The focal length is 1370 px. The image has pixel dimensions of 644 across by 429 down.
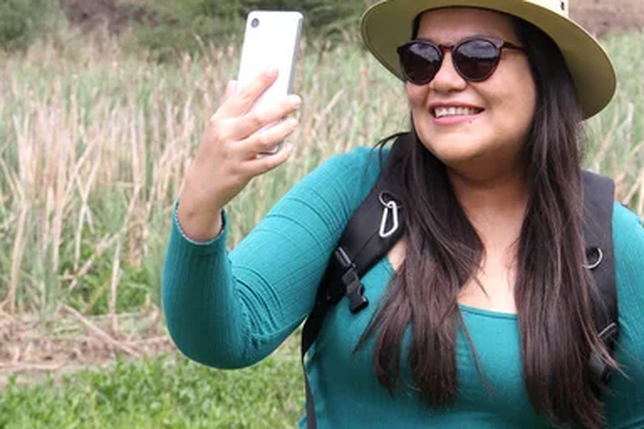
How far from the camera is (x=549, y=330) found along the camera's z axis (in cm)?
202

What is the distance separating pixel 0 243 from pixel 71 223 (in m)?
0.45

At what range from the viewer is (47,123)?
22.2 ft

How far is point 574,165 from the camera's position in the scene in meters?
2.20

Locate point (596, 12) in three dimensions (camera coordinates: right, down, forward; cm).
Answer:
(518, -382, 2561)

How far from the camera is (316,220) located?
2088 millimetres

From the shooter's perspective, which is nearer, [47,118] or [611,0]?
[47,118]

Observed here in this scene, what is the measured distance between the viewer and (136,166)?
272 inches

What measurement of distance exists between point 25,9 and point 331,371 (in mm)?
18208

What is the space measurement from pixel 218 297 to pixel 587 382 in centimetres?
59

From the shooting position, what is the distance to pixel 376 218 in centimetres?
212

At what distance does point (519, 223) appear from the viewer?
2223mm

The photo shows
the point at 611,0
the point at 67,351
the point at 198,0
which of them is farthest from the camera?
the point at 611,0

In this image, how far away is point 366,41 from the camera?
2.41 meters

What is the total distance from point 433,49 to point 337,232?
1.05 ft

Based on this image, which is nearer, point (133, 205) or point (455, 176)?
point (455, 176)

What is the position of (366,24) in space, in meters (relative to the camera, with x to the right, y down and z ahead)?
(0.08, -0.33, 2.35)

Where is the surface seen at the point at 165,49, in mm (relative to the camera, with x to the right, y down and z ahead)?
(-1849, -1951, 16220)

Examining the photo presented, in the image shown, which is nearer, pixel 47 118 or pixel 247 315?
pixel 247 315

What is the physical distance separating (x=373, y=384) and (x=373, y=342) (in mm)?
71

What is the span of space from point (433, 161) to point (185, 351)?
0.53 meters

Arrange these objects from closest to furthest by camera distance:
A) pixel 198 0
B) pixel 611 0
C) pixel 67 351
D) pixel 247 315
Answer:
pixel 247 315 → pixel 67 351 → pixel 198 0 → pixel 611 0

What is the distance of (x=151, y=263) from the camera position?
6407 millimetres
